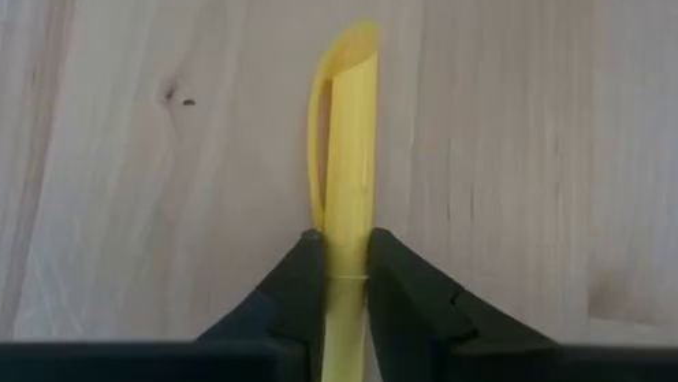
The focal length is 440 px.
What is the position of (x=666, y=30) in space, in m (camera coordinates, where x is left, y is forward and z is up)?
(-0.081, 0.115, 0.040)

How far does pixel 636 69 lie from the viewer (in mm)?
114

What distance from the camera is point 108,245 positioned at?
9.6 centimetres

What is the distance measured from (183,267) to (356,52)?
6.4 cm

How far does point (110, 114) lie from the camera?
99 millimetres

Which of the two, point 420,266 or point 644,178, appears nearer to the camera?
point 420,266

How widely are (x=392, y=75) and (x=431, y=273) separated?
48 millimetres

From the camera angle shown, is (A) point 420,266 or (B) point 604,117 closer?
(A) point 420,266

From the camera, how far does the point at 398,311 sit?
0.080 meters

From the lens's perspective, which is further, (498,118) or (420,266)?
(498,118)

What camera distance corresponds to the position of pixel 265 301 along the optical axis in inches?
2.78

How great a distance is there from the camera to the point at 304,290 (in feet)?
0.248

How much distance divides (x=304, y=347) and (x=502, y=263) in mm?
61

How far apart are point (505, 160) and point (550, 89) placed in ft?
0.070

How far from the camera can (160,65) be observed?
0.333ft

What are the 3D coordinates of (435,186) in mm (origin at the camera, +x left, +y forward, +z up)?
(-22, 105, 1)

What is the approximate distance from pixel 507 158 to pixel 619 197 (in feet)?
0.092

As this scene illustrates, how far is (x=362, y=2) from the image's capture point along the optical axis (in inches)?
4.26

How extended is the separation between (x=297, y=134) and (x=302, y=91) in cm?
1.1

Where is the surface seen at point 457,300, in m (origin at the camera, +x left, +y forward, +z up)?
(-0.019, 0.074, -0.018)

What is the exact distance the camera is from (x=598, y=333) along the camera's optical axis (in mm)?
106
